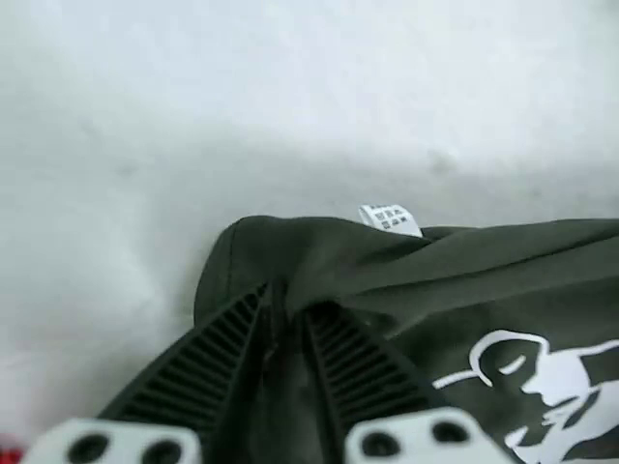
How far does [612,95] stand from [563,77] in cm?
2.1

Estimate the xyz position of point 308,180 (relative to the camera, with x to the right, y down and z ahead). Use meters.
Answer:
(-0.001, -0.022, 0.184)

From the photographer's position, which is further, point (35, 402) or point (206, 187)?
point (35, 402)

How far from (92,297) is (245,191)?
0.091 meters

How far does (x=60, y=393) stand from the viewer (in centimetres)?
22.5

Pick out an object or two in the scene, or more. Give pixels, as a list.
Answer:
- small white label (390,219)

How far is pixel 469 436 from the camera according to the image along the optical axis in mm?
74

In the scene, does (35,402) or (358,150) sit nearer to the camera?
(358,150)

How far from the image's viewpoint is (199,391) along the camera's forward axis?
3.52 inches

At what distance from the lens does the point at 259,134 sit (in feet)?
0.586

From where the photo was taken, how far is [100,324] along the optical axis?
0.211 metres

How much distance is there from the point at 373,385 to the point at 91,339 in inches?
6.84

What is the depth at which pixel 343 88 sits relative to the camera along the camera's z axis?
0.171 metres

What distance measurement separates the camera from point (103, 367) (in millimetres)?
219

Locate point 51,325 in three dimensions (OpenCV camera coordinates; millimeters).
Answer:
(-125, 45, 213)

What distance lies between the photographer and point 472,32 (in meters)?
0.163

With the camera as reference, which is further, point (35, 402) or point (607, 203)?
point (35, 402)

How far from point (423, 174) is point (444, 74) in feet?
0.128
